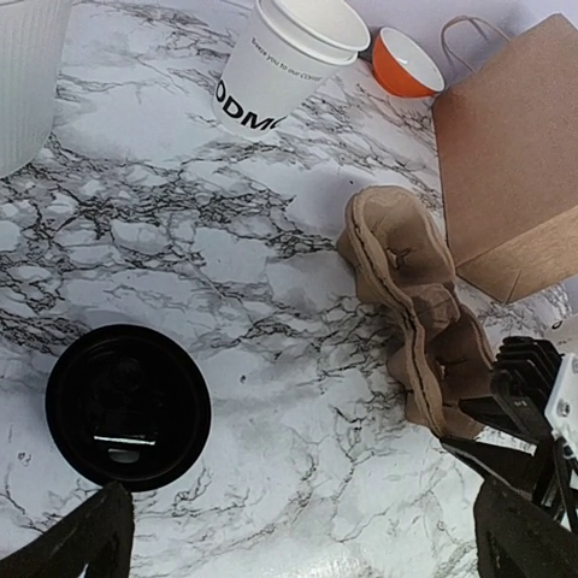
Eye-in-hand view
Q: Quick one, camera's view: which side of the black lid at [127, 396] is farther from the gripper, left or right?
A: left
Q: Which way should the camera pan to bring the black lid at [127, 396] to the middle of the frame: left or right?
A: left
